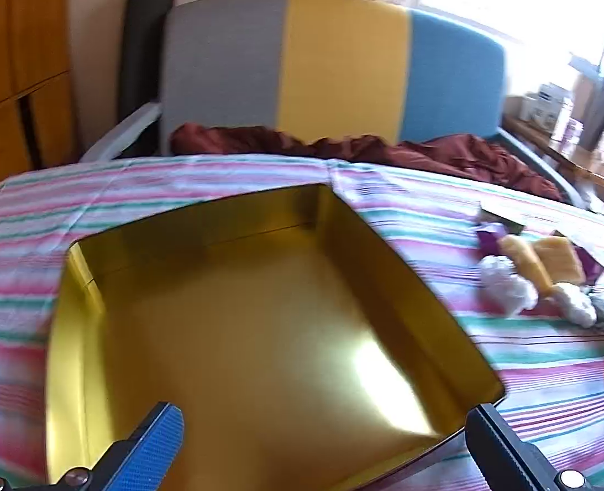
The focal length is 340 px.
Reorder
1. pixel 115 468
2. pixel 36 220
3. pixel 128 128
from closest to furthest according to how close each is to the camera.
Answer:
1. pixel 115 468
2. pixel 36 220
3. pixel 128 128

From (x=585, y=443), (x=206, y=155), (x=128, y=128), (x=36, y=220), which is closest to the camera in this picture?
(x=585, y=443)

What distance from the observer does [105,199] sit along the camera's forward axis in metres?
0.440

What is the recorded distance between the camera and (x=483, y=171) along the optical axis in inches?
28.57

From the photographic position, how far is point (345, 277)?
1.056 ft

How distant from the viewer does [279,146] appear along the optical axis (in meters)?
0.622

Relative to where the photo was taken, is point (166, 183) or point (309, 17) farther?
point (309, 17)

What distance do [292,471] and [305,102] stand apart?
0.994 m

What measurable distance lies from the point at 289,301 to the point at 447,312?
13.6cm

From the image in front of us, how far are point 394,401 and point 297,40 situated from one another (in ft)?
3.325

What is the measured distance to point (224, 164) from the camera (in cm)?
52.2

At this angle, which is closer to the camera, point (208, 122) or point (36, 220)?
point (36, 220)

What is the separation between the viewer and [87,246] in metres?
0.285

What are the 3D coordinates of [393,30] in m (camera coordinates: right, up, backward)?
(0.268, 0.698, -0.892)

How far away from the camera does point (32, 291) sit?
0.961ft

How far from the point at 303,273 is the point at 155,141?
0.925 meters

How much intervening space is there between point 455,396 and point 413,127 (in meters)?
0.978

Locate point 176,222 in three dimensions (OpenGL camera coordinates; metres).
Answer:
(-0.125, 0.027, -0.323)

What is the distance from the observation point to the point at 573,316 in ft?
0.940

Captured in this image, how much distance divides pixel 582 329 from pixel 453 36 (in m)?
1.021

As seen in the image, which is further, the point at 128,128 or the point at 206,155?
the point at 128,128

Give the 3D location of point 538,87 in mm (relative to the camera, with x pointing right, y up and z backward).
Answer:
(1084, 819, -1199)

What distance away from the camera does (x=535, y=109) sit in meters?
1.150
